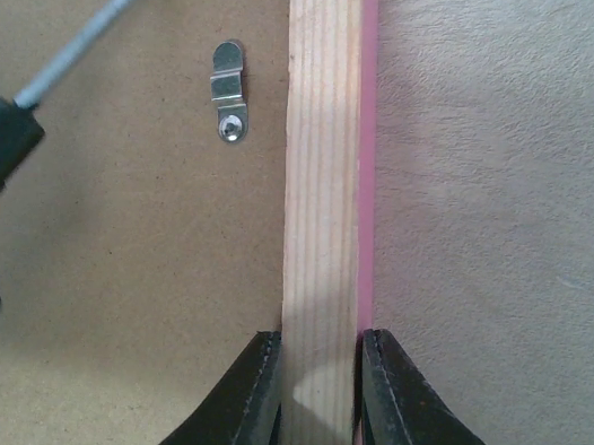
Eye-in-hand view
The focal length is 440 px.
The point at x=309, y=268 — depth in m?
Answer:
0.086
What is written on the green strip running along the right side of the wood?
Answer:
That strip is pink, with no visible writing.
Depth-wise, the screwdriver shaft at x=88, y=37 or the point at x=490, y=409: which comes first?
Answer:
point at x=490, y=409
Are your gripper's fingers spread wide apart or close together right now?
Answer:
The gripper's fingers are close together.
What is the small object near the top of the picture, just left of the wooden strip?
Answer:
It is a small bent metal clip with a screw through its lower end.
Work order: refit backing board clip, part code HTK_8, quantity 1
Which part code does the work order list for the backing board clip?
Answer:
HTK_8
